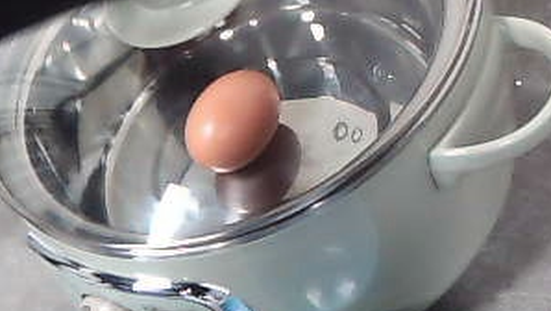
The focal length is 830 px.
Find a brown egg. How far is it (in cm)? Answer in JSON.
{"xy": [230, 126], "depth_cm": 41.7}
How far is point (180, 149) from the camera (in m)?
0.48
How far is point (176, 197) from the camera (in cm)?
46.9
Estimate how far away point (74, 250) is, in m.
0.36
